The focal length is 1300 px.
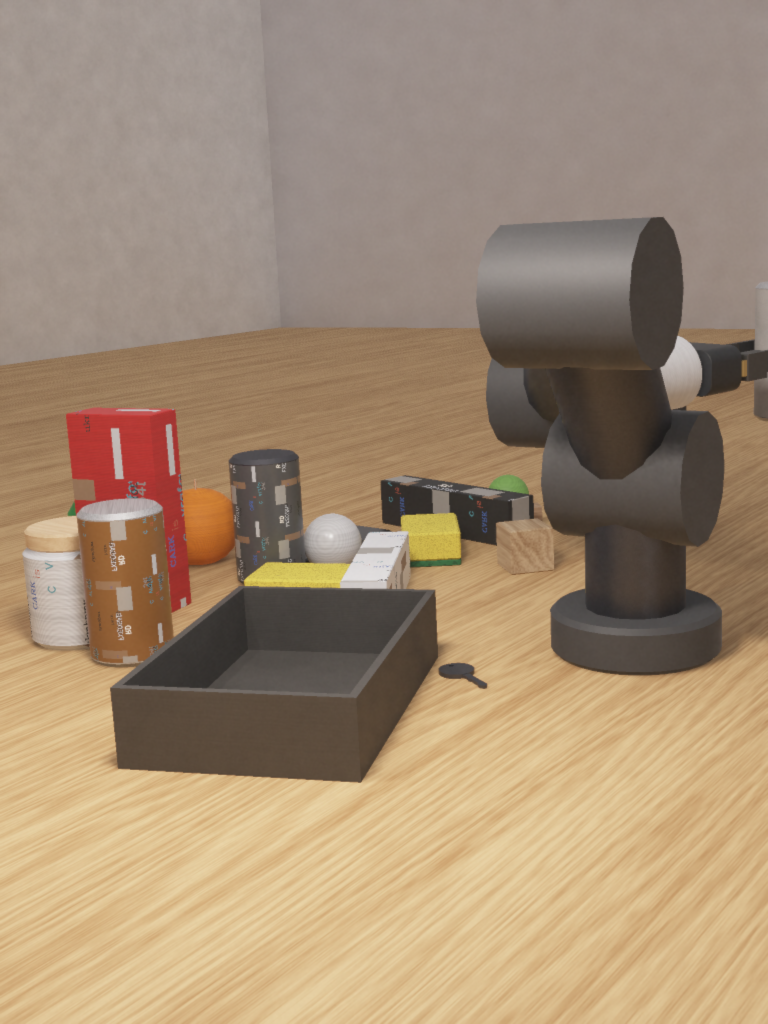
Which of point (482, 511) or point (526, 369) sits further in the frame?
point (482, 511)

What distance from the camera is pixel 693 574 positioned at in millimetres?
1188

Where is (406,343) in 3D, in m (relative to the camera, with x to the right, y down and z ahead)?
(0.065, -0.488, 3.753)

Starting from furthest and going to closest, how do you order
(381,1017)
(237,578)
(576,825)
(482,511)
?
1. (482,511)
2. (237,578)
3. (576,825)
4. (381,1017)

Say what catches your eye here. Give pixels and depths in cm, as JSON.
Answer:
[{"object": "can", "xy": [125, 580], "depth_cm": 98.8}, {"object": "bin", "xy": [284, 659], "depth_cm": 99.7}]

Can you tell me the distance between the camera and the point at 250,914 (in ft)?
2.07

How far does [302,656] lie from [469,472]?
772mm

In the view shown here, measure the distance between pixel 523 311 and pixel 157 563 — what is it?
1.173 ft

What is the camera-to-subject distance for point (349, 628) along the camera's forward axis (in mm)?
1001

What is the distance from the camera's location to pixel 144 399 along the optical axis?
8.936ft

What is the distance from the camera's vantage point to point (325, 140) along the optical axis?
4.40 meters

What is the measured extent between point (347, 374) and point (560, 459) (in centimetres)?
209.8

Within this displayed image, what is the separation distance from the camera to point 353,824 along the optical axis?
720 mm

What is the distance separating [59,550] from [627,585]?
1.465 ft

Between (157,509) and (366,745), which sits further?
(157,509)

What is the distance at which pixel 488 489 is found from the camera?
53.86 inches

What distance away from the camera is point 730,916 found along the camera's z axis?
0.61 metres

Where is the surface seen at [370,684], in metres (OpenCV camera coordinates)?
(-0.008, 0.106, 0.795)
